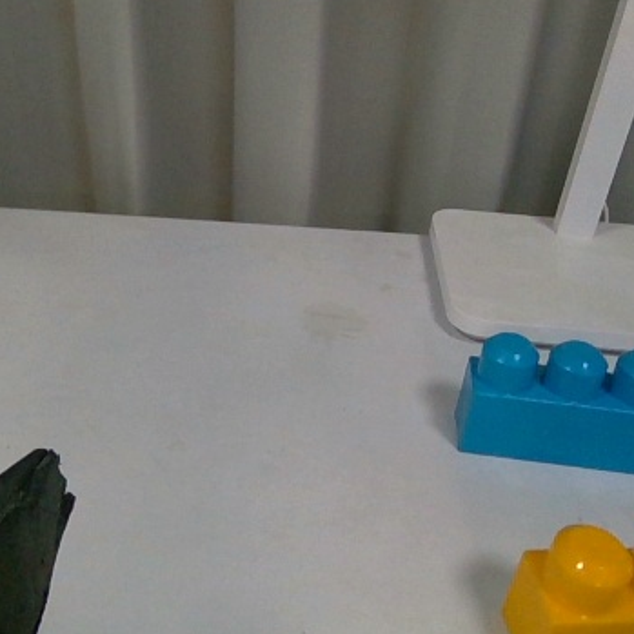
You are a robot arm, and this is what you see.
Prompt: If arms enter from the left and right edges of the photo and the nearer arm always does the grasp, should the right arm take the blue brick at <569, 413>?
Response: Yes

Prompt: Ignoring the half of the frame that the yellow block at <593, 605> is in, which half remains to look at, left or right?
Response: Left

